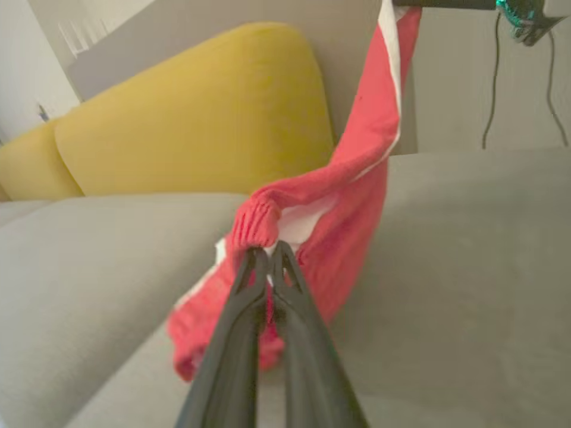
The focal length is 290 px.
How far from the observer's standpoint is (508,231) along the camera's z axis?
29.1cm

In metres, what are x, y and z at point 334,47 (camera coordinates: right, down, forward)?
(0.129, -0.440, 0.789)

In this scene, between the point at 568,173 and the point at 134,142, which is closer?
the point at 568,173

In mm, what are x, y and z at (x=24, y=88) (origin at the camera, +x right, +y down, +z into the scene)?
(-1620, -784, 1676)

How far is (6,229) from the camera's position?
3.052ft

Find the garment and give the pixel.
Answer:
[357,195]

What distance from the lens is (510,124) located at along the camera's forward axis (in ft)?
2.89

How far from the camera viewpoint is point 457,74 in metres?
0.89

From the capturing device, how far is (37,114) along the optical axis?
5.755 feet

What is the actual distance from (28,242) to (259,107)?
2.349ft

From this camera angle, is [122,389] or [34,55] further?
[34,55]

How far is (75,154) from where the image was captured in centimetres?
112.6

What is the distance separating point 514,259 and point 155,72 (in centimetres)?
87.5

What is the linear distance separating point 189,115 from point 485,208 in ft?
2.11

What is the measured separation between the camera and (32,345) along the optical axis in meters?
0.36

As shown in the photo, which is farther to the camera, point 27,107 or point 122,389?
point 27,107

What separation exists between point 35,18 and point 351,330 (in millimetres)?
1920

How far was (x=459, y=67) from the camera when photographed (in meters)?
0.87
